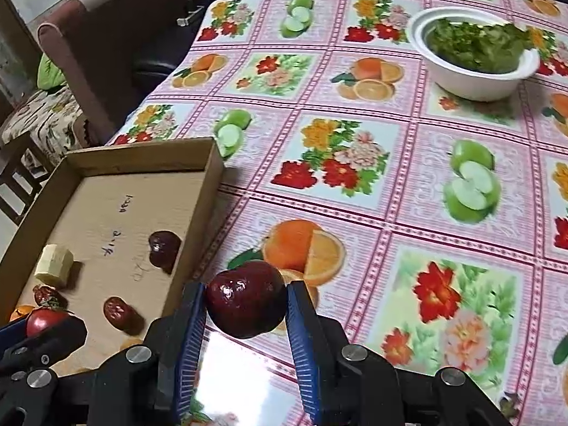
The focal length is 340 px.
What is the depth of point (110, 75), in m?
1.271
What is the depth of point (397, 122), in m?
0.287
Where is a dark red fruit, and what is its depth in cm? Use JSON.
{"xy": [247, 299], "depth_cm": 11.0}
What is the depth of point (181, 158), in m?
0.322
